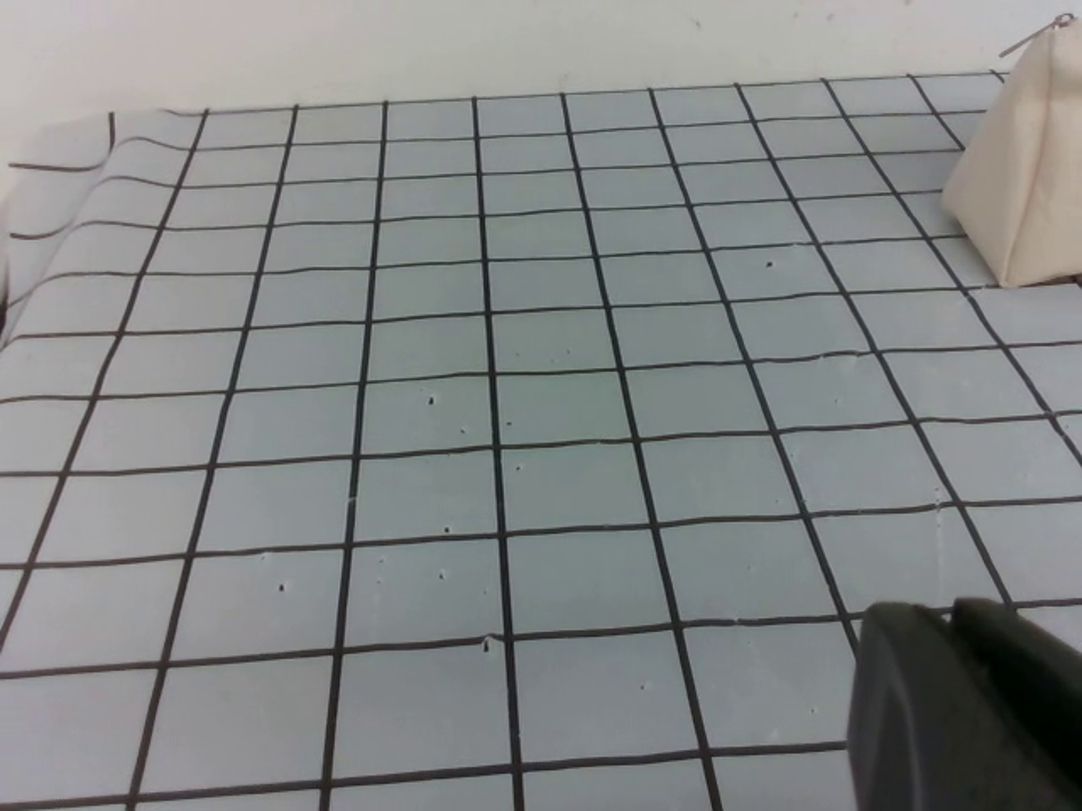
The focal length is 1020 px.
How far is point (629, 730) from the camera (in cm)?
33.9
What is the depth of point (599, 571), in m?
0.390
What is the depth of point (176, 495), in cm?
42.5
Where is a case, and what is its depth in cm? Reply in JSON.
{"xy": [1028, 166], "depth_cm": 50.7}
